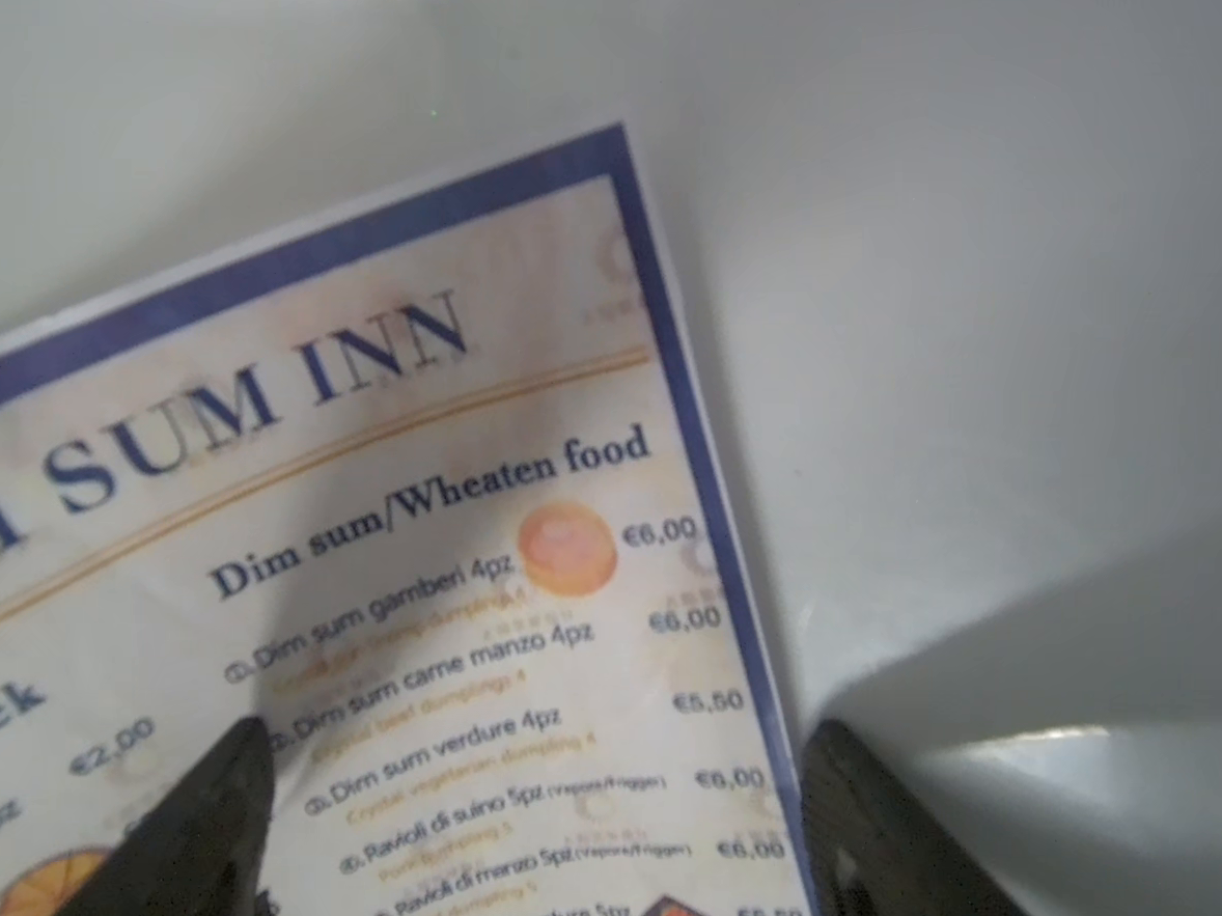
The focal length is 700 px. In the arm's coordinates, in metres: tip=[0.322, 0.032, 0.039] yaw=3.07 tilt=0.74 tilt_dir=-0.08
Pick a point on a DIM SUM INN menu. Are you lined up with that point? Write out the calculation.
DIM SUM INN menu: pixel (330, 486)
Where the gripper would land if lowered vertically: (571, 744)
Gap right in the image ≈ -0.030 m
Gap up in the image ≈ 0.034 m
Image right, in the arm's axes = (cos(yaw), sin(yaw)) = (cos(3.07), sin(3.07)) = (-0.997, 0.072)
Image up, in the arm's axes = (-sin(yaw), cos(yaw)) = (-0.072, -0.997)
Move = gap right · image right + gap up · image up = -0.030 · (-0.997, 0.072) + 0.034 · (-0.072, -0.997) = (0.027, -0.036) m
Goal = tip + move = (0.322, 0.032) + (0.027, -0.036) = (0.349, -0.004) m
Distance to move = √(0.027² + (-0.036)²) = 0.045 m
Lined up (within 0.02 m)? 0.045 ≥ 0.02, so no
